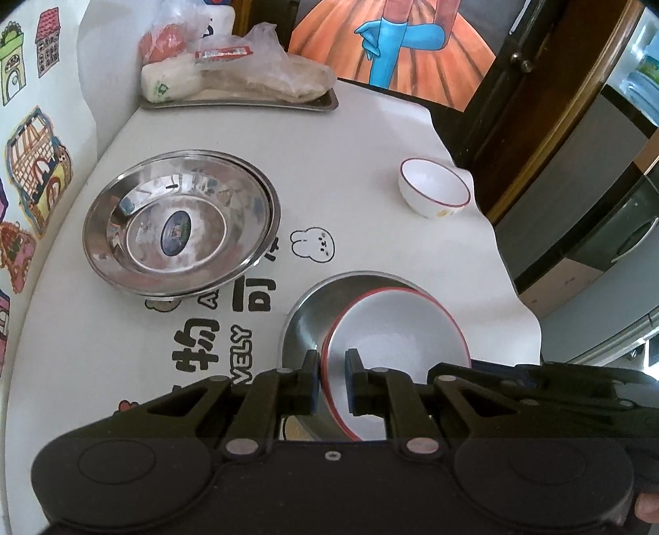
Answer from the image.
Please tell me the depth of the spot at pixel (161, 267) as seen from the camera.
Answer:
around 212 millimetres
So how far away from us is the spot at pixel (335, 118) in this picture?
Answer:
around 416 millimetres
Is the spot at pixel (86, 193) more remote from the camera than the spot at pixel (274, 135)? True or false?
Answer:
false
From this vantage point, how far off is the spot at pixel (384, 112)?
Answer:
around 476 millimetres
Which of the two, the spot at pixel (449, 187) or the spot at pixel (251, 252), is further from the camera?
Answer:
the spot at pixel (449, 187)
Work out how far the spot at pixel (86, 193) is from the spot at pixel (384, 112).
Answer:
around 472 millimetres
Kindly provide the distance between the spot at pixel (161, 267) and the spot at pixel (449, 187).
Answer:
around 322 millimetres
